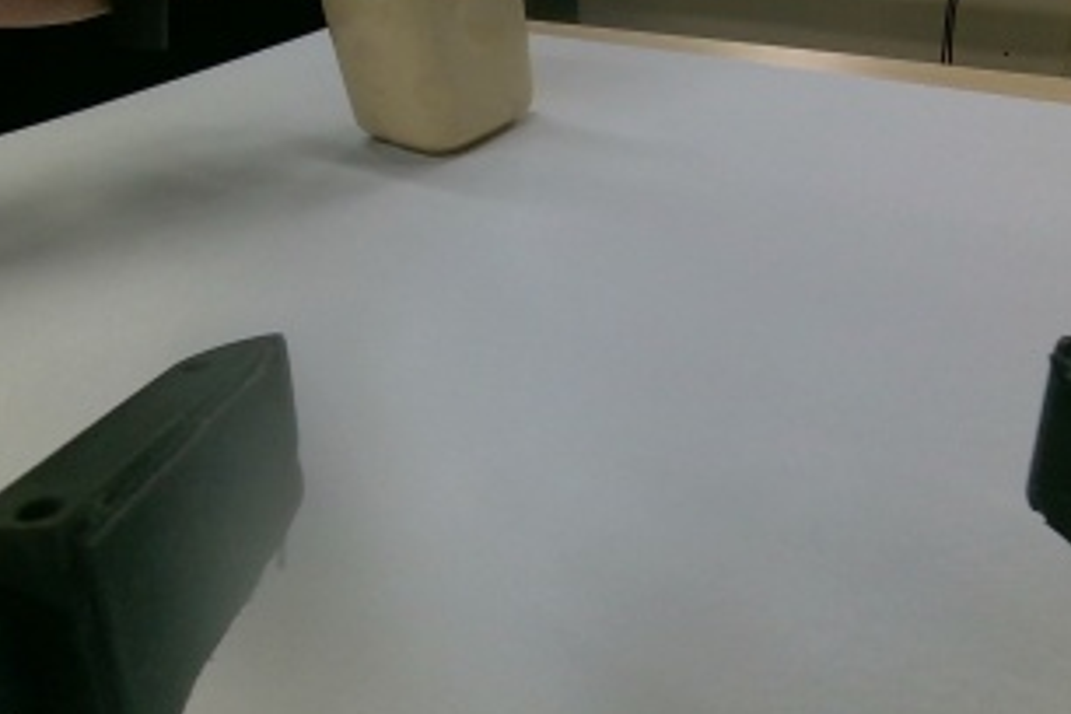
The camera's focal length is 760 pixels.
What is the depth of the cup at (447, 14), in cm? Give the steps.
Physical span ≈ 9.9 cm
Edge pixels: (329, 28), (523, 6)
Apparent span = √((523 - 329)² + (28 - 6)²) = 195 px
Distance = focal length · physical span / apparent span = 760 · 9.9 / 195 = 38.6 cm
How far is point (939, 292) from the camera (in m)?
0.256
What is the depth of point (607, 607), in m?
0.171
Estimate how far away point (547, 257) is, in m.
0.300
